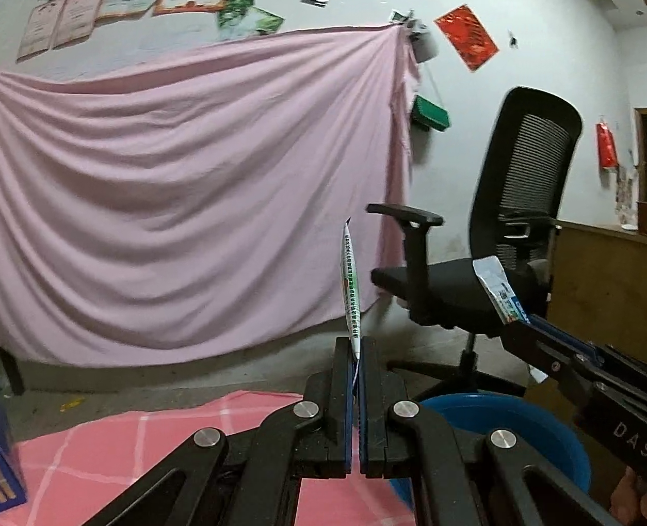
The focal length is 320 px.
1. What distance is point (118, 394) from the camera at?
0.971 metres
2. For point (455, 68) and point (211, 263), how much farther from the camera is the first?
0.166 metres
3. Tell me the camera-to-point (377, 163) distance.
1.103 metres
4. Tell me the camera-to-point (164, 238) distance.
0.909 metres
